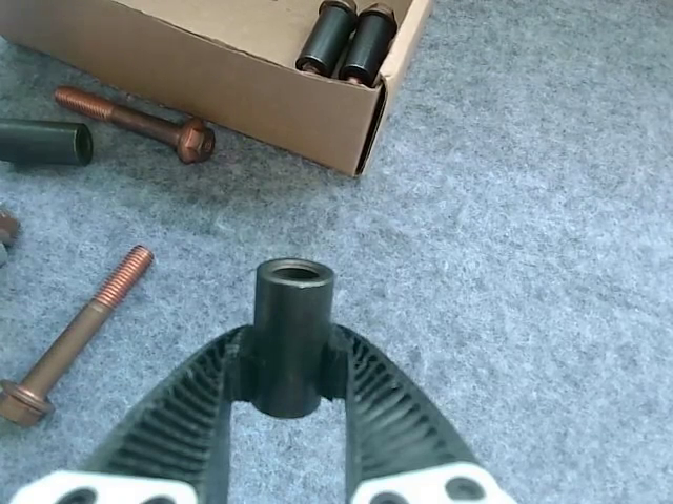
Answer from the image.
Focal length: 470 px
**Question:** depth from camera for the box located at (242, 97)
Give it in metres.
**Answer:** Roughly 0.193 metres

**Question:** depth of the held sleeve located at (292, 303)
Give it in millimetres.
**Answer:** Roughly 108 millimetres

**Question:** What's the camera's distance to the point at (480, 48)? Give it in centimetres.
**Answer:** Roughly 26.2 centimetres

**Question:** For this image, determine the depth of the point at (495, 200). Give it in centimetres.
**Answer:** Roughly 22.8 centimetres

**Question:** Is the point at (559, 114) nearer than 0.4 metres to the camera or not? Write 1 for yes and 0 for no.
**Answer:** 1

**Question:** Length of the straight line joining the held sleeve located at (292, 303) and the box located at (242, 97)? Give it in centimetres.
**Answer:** Roughly 11.7 centimetres

